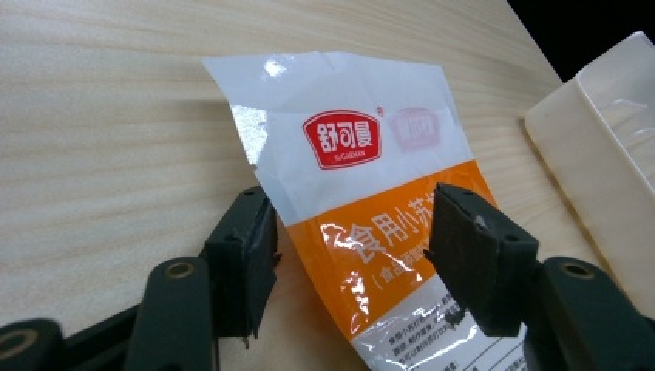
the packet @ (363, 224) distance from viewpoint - 98 mm.
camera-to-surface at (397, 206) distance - 110 mm.
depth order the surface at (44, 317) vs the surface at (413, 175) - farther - The surface at (413, 175).
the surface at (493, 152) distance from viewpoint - 240 mm.
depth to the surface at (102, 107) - 100 mm.
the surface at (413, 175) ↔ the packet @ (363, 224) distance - 39 mm.
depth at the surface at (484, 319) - 73 mm.
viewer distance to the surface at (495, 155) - 240 mm.
